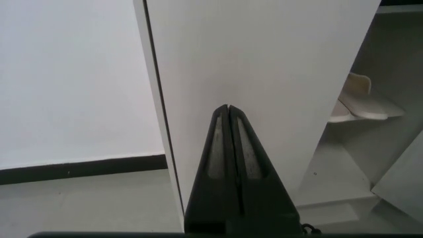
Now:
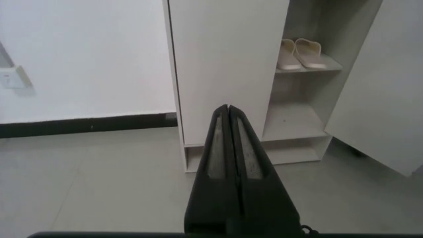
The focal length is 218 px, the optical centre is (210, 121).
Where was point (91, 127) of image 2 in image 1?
[68, 172]
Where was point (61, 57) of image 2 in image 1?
[18, 94]
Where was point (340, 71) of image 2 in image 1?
[400, 118]
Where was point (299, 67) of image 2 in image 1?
[348, 117]
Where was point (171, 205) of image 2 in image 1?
out of view
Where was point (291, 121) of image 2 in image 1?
[324, 175]
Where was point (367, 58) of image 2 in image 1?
out of view
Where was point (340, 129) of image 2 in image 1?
[398, 195]
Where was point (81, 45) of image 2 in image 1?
[43, 79]
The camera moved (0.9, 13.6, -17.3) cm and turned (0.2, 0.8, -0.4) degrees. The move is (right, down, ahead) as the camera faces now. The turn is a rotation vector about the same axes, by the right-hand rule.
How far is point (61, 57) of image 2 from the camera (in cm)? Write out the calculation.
In image 1: (18, 94)
Lens distortion: small
Without the rotation = (18, 94) rotated by (-0.2, -0.8, 0.4) degrees = (13, 93)
Parallax in x = 13 − 61 = -48 px
Pixels from centre = 13 − 210 = -197 px
Depth = (focal length × move right − pixels from centre × move ahead) ÷ parallax = (218 × 0.9 − (-197) × (-17.3)) ÷ (-48) = (196.2 − 3408.1) ÷ (-48) = -3211.9 ÷ (-48) = 66.9 cm
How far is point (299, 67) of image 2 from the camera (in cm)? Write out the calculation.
In image 1: (348, 117)
Lens distortion: small
Without the rotation = (348, 117) rotated by (-0.2, -0.8, 0.4) degrees = (344, 119)
Parallax in y = 119 − 67 = 52 px
Pixels from centre = 119 − 121 = -2 px
Depth = (focal length × move down − pixels from centre × move ahead) ÷ parallax = (218 × 13.6 − (-2) × (-17.3)) ÷ 52 = (2964.8 − 34.6) ÷ 52 = 2930.2 ÷ 52 = 56.3 cm
